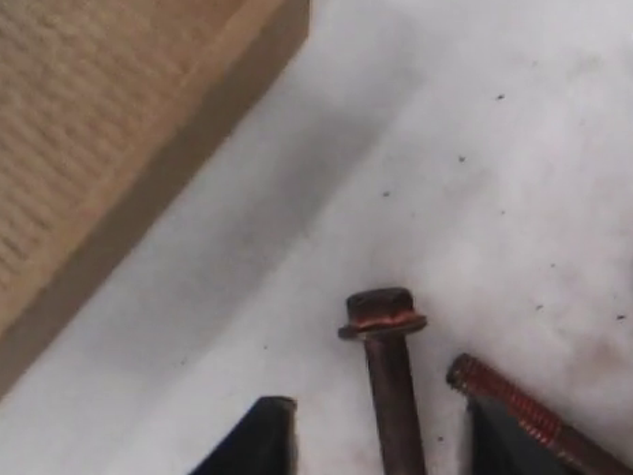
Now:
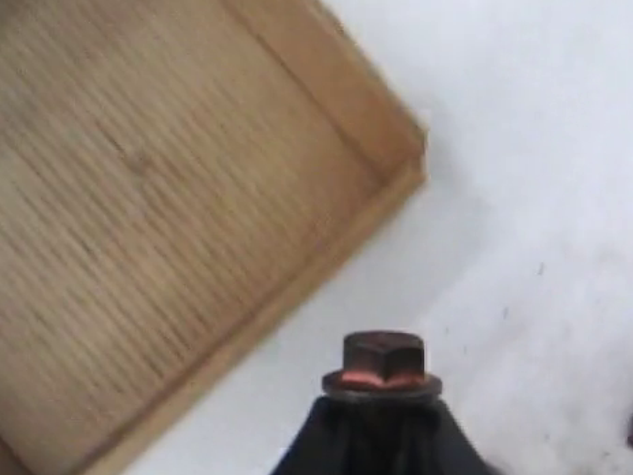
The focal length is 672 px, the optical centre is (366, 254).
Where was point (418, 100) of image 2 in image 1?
out of view
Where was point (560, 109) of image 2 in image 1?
out of view
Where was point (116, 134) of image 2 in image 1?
out of view
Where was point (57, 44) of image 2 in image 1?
out of view
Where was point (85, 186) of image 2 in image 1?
out of view
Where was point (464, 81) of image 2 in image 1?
out of view
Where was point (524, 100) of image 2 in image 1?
out of view
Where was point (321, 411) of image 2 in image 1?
on the gripper
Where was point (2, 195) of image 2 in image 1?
out of view
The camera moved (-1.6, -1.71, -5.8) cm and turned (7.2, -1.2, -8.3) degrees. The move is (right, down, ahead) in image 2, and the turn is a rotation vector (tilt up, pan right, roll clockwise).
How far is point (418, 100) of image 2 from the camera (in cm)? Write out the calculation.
Same point in image 1: out of view, so can't triangulate
Depth by eye ≈ 22.5 cm
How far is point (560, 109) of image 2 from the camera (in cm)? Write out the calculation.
Same point in image 1: out of view, so can't triangulate
Depth by eye ≈ 22.6 cm
